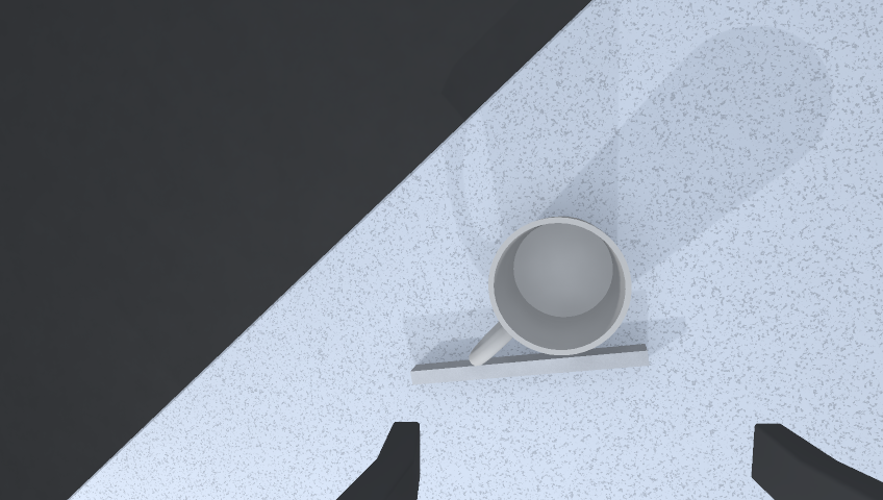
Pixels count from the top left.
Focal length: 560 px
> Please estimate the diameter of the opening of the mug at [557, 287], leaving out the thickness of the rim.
74 mm
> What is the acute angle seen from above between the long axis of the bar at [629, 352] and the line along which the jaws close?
10°
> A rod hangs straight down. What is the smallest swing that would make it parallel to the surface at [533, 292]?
90°
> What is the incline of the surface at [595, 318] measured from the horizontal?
86°
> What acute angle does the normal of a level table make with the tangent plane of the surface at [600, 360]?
89°
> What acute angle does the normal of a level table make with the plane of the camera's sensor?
74°
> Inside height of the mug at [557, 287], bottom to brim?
61 mm
